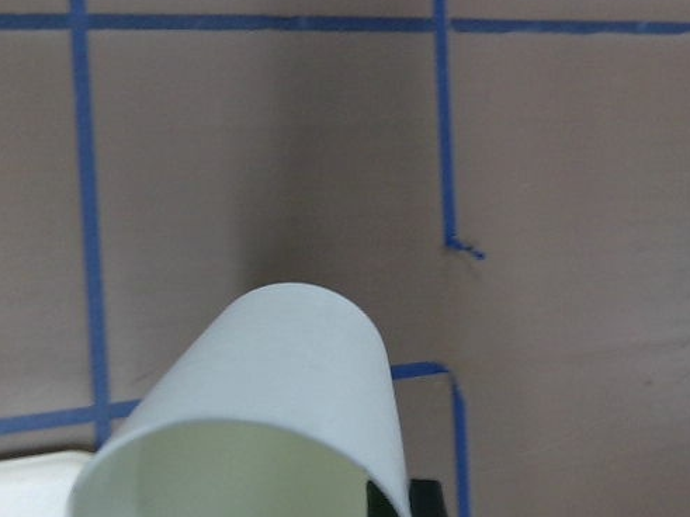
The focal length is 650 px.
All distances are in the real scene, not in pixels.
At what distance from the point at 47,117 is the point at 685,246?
0.474 m

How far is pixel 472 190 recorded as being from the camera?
475mm

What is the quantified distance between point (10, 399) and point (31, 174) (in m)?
0.139

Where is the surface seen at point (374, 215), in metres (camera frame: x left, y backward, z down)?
(-0.021, -0.457, -0.030)

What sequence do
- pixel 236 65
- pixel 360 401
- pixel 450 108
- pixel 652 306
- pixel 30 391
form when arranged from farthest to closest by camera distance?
pixel 652 306 > pixel 450 108 > pixel 236 65 > pixel 30 391 > pixel 360 401

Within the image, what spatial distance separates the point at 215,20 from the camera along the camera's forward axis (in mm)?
436

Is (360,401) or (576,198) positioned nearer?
(360,401)

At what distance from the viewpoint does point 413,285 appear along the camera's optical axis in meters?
0.463

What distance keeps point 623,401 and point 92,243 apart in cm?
40.3

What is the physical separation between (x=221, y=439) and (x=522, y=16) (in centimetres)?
41.1

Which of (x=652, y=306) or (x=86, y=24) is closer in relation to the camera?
(x=86, y=24)

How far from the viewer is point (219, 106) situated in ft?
1.428

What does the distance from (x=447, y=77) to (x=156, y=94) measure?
0.661ft

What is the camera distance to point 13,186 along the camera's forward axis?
1.331 ft

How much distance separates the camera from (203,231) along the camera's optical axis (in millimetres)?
431

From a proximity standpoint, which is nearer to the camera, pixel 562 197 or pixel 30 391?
pixel 30 391

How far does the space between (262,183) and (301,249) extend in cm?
5.1

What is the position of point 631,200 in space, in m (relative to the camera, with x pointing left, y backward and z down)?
(-0.224, -0.505, -0.045)

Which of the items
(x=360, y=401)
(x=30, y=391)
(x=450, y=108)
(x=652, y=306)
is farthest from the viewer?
(x=652, y=306)

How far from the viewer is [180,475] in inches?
6.93

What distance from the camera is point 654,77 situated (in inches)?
20.18

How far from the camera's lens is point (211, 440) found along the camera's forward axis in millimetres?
191

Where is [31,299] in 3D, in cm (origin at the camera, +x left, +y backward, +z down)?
(19.3, -40.6, 2.6)
